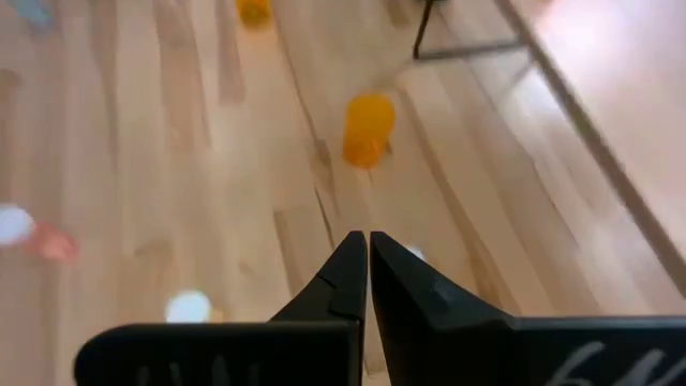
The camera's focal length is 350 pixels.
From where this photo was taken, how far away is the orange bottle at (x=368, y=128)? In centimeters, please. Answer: 30.7 cm
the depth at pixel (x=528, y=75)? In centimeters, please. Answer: 42.4 cm
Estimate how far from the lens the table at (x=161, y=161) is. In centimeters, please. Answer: 33.4 cm
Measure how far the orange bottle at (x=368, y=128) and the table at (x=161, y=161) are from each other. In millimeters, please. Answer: 201 mm
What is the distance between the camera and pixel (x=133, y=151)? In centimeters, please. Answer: 33.6 cm
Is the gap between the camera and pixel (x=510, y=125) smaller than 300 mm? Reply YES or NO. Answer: NO
